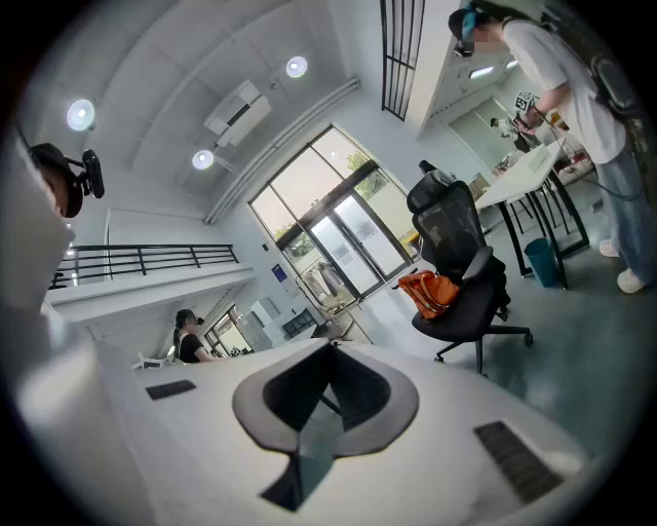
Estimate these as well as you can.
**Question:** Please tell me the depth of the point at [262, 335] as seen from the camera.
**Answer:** 3.66 meters

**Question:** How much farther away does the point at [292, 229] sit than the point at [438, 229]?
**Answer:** 3.05 meters

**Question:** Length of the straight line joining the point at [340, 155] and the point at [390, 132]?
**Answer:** 1.43 meters

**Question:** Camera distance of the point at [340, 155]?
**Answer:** 3.68 meters

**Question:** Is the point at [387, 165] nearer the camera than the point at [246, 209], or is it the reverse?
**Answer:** the point at [387, 165]

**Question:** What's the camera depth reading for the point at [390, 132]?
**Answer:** 3.01 meters

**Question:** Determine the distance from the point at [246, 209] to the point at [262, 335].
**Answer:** 3.55 meters

